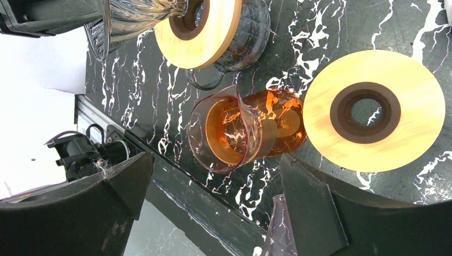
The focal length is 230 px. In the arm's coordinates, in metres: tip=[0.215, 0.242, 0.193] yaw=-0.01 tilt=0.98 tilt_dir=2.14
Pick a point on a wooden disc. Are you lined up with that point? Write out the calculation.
Wooden disc: pixel (380, 76)
Spot straight below the gripper: (304, 133)
Error right in the picture ~ 0.074 m
Error up in the picture ~ 0.061 m
Picture right, in the arm's axes = (cos(yaw), sin(yaw)) = (cos(-0.01), sin(-0.01)) = (1.000, -0.010)
Picture up, in the arm's axes = (-sin(yaw), cos(yaw)) = (0.010, 1.000)
Move = error right * picture right + error up * picture up = 0.074 * (1.000, -0.010) + 0.061 * (0.010, 1.000) = (0.075, 0.060) m
Goal = tip + move = (0.215, 0.242) + (0.075, 0.060) = (0.290, 0.302) m
Distance to move = sqrt(0.075**2 + 0.060**2) = 0.096 m
Lined up (within 0.02 m)? 0.096 >= 0.02, so no
